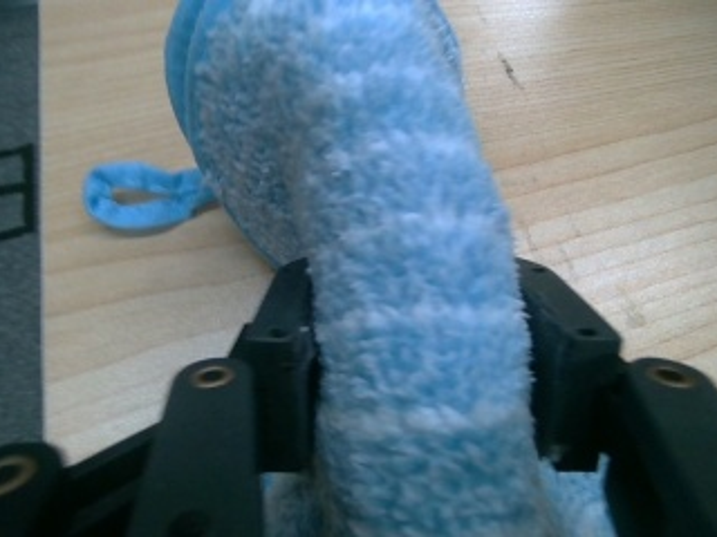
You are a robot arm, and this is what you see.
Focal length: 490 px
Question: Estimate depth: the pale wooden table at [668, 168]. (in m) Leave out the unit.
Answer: 0.166

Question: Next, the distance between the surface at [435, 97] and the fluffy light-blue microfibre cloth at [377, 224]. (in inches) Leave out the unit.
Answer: 0.9

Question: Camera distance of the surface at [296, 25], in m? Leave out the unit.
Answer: 0.076

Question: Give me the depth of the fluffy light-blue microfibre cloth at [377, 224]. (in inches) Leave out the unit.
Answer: 2.8

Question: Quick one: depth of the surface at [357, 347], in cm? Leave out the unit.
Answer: 6.9

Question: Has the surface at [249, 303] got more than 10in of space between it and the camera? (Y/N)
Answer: N.

